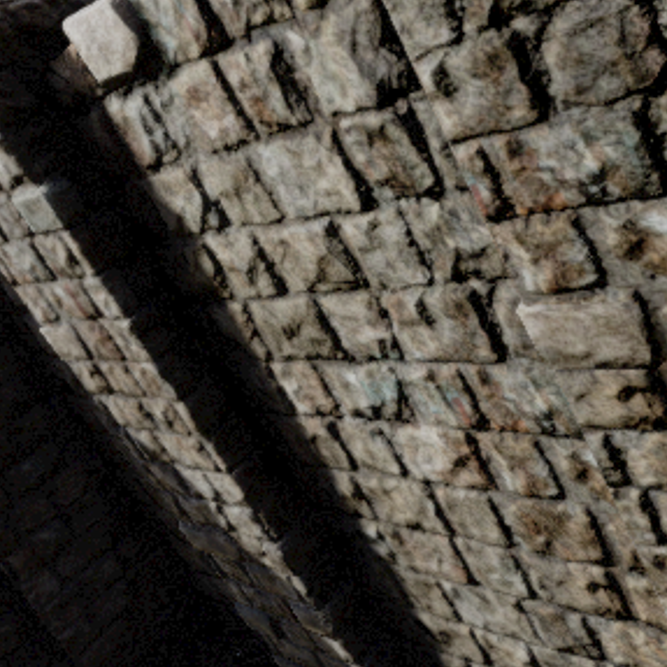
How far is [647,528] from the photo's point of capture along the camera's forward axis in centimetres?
320

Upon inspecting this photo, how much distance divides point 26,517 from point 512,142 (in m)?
7.09

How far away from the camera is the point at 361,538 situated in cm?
579

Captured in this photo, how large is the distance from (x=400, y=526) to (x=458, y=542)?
0.49 metres

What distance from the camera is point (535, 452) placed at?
398 cm

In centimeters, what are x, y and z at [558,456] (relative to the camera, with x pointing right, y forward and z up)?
(120, 389, -63)

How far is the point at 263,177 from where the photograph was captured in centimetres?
400

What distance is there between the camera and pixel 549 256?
2.64 metres

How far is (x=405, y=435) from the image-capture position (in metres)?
4.64

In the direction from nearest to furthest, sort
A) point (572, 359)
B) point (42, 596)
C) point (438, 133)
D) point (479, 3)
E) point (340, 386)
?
point (479, 3), point (572, 359), point (438, 133), point (340, 386), point (42, 596)

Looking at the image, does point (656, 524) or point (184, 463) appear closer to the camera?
point (656, 524)

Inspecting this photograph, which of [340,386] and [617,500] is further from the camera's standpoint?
[340,386]

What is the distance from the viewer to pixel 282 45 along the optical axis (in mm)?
3350

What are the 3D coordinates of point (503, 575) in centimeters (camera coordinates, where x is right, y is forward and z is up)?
(113, 491, -153)

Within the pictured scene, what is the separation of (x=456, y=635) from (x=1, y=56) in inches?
198

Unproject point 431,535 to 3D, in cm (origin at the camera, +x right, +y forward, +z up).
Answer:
(69, 516, -133)

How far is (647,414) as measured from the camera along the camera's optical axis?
111 inches

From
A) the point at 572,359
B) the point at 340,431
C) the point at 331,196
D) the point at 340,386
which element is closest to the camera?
the point at 572,359

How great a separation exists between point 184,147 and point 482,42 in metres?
2.37

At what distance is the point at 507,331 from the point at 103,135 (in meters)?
2.79

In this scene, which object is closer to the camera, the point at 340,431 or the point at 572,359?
the point at 572,359

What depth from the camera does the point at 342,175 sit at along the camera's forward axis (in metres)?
3.62

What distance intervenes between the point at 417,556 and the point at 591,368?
300 cm
